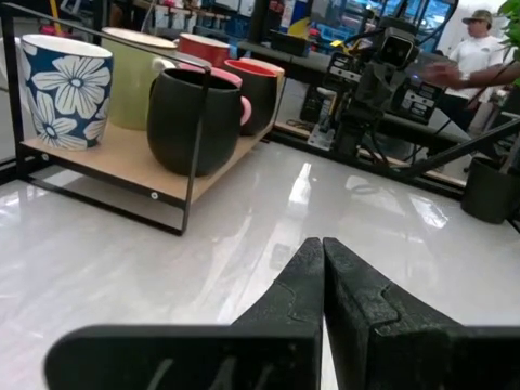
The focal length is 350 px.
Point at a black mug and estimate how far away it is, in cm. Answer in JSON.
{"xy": [176, 112], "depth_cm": 35.1}
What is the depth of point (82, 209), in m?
0.380
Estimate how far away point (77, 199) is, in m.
0.393
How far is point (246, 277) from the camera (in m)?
0.353
